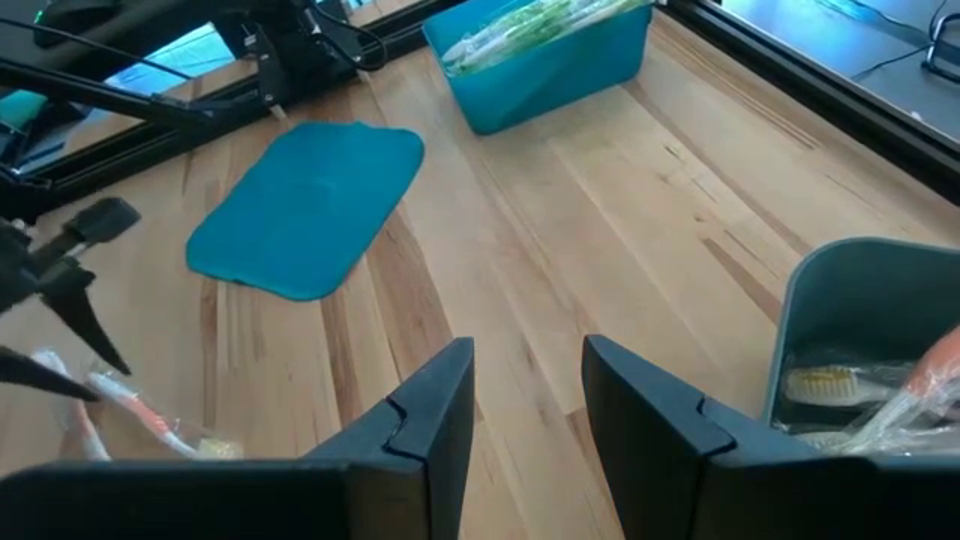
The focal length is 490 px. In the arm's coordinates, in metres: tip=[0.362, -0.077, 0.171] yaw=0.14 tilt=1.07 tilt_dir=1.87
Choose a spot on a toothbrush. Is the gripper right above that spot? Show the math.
Toothbrush: at (111, 389)
Where the gripper would land: (608, 527)
Gap right in the image ≈ -0.356 m
Gap up in the image ≈ 0.107 m
Image right, in the arm's axes = (cos(yaw), sin(yaw)) = (cos(0.14), sin(0.14)) = (0.990, 0.140)
Image up, in the arm's axes = (-sin(yaw), cos(yaw)) = (-0.140, 0.990)
Move = gap right · image right + gap up · image up = -0.356 · (0.990, 0.140) + 0.107 · (-0.140, 0.990) = (-0.367, 0.056) m
Goal = tip + move = (0.362, -0.077) + (-0.367, 0.056) = (-0.005, -0.021) m
Length of the move = √((-0.367)² + 0.056²) = 0.371 m
Lined up (within 0.02 m)? 0.371 ≥ 0.02, so no
